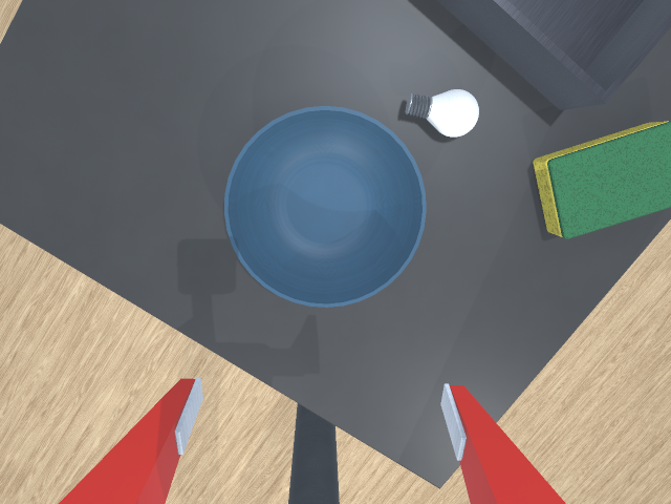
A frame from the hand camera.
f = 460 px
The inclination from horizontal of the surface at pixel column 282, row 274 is 53°.
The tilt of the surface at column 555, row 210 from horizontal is 88°.
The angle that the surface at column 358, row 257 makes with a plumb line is 51°.
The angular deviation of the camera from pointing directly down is 13°.
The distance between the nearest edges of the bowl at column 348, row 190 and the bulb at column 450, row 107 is 2.7cm.
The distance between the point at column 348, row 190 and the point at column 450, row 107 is 10.4cm.
